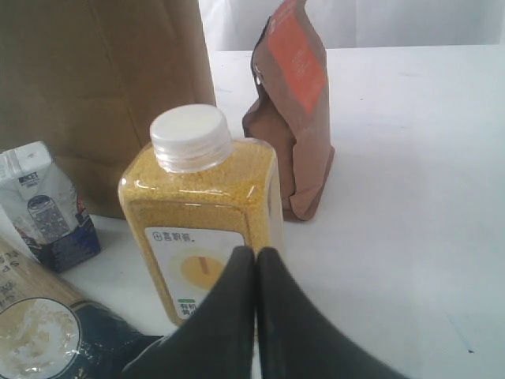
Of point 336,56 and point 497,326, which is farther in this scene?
point 336,56

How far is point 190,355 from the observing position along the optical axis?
0.06m

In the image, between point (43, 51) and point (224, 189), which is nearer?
point (224, 189)

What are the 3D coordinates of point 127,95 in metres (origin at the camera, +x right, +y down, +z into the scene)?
(-0.094, -0.057, 0.297)

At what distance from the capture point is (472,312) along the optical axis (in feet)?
0.86

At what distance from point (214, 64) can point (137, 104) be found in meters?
0.43

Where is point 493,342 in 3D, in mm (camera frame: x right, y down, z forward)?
(151, 107, 245)

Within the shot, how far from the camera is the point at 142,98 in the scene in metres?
0.29

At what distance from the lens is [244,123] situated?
30.3cm

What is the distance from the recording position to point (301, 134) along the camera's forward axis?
313 mm

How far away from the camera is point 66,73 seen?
298mm

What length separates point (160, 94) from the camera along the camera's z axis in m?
0.29

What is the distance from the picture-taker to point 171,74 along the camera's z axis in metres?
0.28

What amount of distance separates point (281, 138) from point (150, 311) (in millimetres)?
163

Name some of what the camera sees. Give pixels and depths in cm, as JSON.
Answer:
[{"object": "yellow-grain bottle", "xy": [201, 213], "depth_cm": 20.1}]

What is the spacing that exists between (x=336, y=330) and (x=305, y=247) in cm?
25.1

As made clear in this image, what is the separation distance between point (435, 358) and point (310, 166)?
16.5 centimetres
